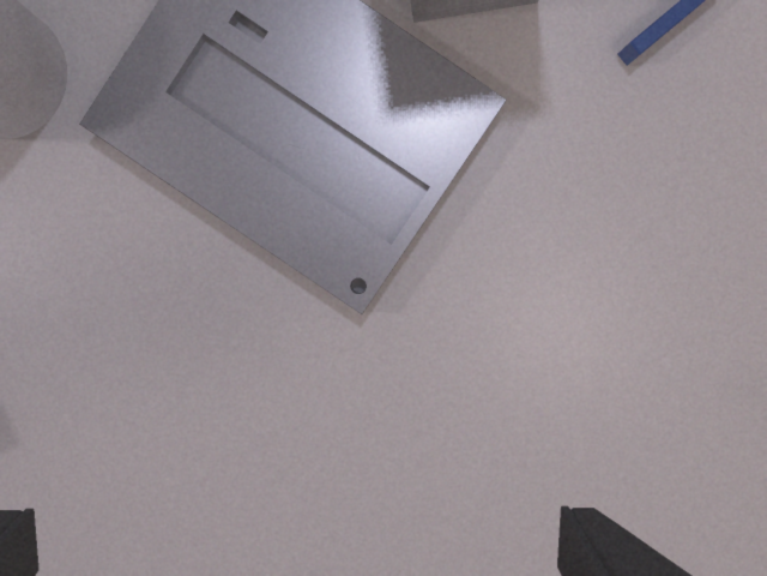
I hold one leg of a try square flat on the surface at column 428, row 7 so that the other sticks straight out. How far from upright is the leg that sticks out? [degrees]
90

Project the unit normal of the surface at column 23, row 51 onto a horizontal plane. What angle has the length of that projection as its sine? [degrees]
87

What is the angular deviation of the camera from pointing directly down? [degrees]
3

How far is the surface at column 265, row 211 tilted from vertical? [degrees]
90

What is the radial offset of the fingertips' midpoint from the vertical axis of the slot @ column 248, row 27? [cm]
17.0

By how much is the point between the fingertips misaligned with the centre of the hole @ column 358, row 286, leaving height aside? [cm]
3.5

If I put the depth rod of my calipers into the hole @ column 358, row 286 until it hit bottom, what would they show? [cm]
1.6

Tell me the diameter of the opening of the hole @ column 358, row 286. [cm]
0.8

